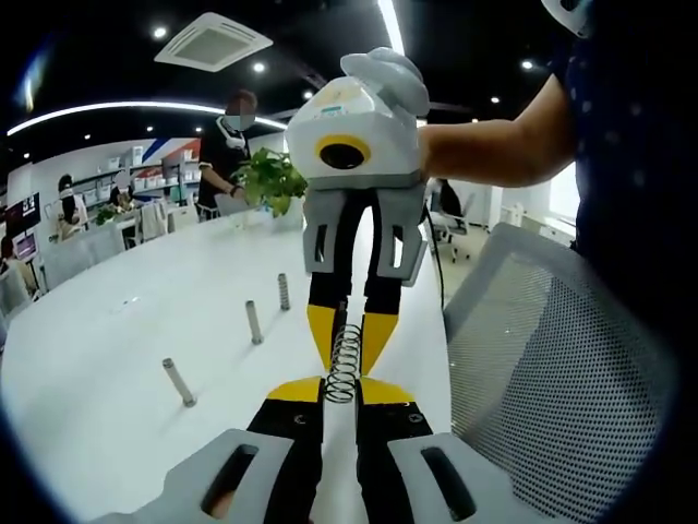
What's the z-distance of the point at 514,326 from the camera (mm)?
Maybe 208mm.

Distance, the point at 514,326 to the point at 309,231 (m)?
Best guess: 0.245m.

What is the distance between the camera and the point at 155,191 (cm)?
317.0cm from the camera.

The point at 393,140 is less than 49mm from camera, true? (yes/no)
no

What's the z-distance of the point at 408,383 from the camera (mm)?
211mm from the camera.

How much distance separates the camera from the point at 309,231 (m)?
Somewhere near 0.160m.

